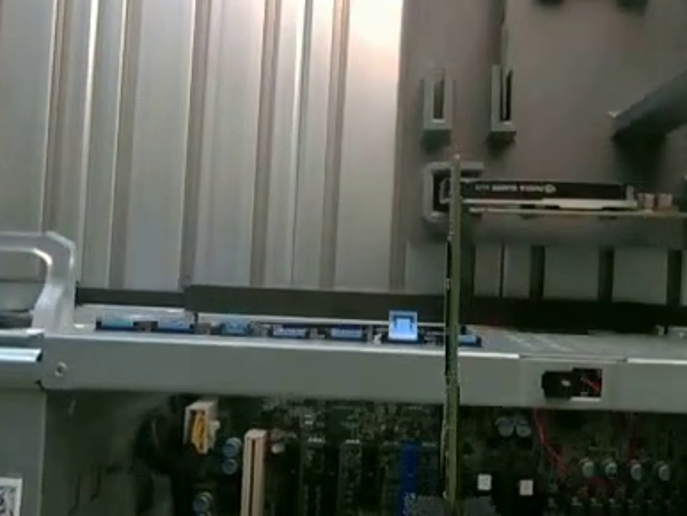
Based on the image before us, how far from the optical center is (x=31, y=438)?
24.0 cm

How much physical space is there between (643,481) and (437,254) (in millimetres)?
167

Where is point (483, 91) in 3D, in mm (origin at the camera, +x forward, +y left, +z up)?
(387, -79, 94)

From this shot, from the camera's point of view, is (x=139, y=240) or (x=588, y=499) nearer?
(x=588, y=499)

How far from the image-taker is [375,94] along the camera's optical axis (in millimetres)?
398

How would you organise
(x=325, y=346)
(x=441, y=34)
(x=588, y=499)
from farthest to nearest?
(x=441, y=34), (x=588, y=499), (x=325, y=346)

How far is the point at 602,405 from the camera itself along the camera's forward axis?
0.221 meters

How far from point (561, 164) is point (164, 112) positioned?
0.227 meters

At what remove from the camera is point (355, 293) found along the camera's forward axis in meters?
0.384

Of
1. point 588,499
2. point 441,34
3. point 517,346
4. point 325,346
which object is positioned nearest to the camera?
point 325,346

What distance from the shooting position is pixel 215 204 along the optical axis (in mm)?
403

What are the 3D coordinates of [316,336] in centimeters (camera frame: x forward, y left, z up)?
(26.5, 0.9, -2.9)

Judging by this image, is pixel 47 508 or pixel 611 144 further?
pixel 611 144

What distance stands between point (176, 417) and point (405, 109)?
0.677 feet

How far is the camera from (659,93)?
1.034 feet

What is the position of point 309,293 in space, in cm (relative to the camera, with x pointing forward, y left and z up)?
(38.5, 1.7, -1.9)

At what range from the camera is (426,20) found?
0.395 m

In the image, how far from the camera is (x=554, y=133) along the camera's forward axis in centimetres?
38.4

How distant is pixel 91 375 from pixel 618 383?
172mm

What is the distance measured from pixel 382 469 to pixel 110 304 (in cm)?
17.6

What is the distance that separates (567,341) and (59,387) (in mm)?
193

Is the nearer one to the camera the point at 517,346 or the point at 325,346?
the point at 325,346

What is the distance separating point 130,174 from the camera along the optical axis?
1.339ft
